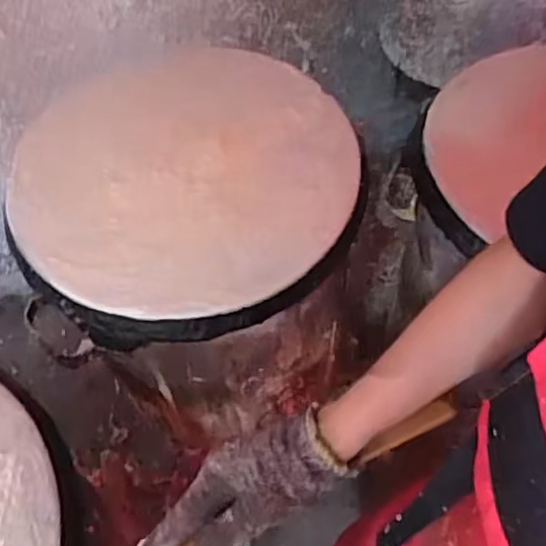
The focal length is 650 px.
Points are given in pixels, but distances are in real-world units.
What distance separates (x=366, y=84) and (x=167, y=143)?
1.02 m

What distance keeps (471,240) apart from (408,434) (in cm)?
25.1

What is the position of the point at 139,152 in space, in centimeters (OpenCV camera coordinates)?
(-14.3, -12.9, 69.5)

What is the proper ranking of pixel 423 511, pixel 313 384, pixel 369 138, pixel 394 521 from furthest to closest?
pixel 369 138 > pixel 313 384 > pixel 394 521 > pixel 423 511

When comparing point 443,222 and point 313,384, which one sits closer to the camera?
point 443,222

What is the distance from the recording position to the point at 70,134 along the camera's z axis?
72.2 centimetres

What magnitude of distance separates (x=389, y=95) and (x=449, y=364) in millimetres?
1320

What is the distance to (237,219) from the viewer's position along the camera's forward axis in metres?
0.65

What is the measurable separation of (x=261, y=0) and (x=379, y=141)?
0.56 meters

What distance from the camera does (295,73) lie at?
763 millimetres

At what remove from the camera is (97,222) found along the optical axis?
0.67 m

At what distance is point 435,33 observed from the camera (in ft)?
3.59

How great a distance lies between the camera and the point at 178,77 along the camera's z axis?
2.476 ft

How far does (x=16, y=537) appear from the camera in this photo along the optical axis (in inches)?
19.62

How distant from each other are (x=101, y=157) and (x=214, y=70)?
0.18 metres

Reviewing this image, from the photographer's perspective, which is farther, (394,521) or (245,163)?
(245,163)

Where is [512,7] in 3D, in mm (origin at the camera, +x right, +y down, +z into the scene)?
(391, -434, 1045)

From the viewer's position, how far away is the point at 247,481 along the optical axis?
44.2 centimetres

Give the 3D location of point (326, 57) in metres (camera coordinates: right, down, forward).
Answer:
(0.123, -0.494, 1.474)

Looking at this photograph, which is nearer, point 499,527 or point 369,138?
point 499,527

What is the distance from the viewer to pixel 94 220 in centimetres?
66.9

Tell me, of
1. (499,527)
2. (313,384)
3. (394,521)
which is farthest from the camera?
(313,384)

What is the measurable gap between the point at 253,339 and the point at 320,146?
8.79 inches
